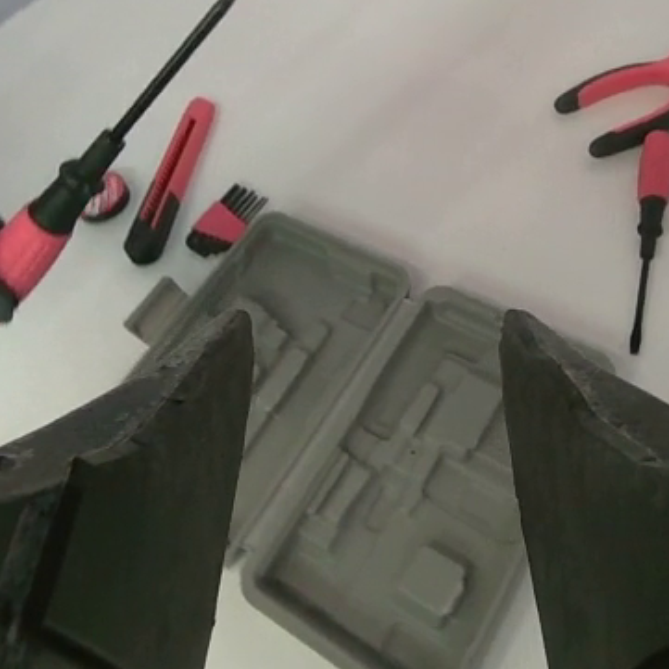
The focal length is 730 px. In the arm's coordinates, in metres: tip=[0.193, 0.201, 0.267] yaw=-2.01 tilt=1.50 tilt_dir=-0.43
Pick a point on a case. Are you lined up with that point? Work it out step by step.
Case: at (375, 532)
Going straight down, the gripper lands at: (457, 560)
Offset right in the picture ≈ -0.042 m
Offset up in the picture ≈ 0.017 m
Picture right, in the arm's axes = (cos(yaw), sin(yaw)) = (cos(-2.01), sin(-2.01)) = (-0.425, -0.905)
Picture up, in the arm's axes = (-sin(yaw), cos(yaw)) = (0.905, -0.425)
Move = offset right × picture right + offset up × picture up = -0.042 × (-0.425, -0.905) + 0.017 × (0.905, -0.425) = (0.033, 0.031) m
Target = tip + move = (0.193, 0.201) + (0.033, 0.031) = (0.226, 0.232) m
Length of the move = √(0.033² + 0.031²) = 0.045 m
Lined up (within 0.02 m)? 0.045 ≥ 0.02, so no
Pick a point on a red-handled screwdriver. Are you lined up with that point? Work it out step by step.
Red-handled screwdriver: at (656, 171)
Going straight down, the gripper lands at: (457, 560)
Offset right in the picture ≈ 0.145 m
Offset up in the picture ≈ 0.233 m
Picture right, in the arm's axes = (cos(yaw), sin(yaw)) = (cos(-2.01), sin(-2.01)) = (-0.425, -0.905)
Picture up, in the arm's axes = (-sin(yaw), cos(yaw)) = (0.905, -0.425)
Move = offset right × picture right + offset up × picture up = 0.145 × (-0.425, -0.905) + 0.233 × (0.905, -0.425) = (0.149, -0.230) m
Target = tip + move = (0.193, 0.201) + (0.149, -0.230) = (0.342, -0.029) m
Length of the move = √(0.149² + (-0.230)²) = 0.274 m
Lined up (within 0.02 m)? 0.274 ≥ 0.02, so no
